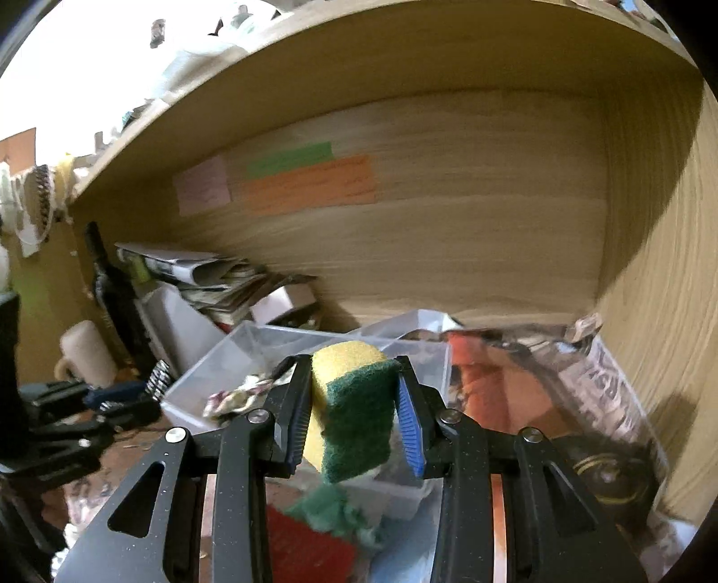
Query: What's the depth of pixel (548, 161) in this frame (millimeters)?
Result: 237 mm from the camera.
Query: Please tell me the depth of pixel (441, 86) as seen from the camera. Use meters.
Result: 0.220 m or so.
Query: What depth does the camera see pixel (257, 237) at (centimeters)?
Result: I'd say 42.3 cm.
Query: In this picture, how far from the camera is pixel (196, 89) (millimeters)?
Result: I'd say 124 mm.
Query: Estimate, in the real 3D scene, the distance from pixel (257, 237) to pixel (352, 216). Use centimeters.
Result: Around 16.6 cm, point to point.
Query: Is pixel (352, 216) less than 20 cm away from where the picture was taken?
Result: No.
